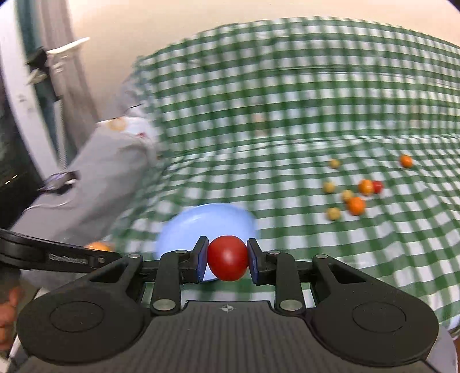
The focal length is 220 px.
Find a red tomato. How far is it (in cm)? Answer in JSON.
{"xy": [227, 262], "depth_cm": 12.1}
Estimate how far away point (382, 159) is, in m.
0.493
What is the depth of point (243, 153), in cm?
66.7
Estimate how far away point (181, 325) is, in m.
0.048
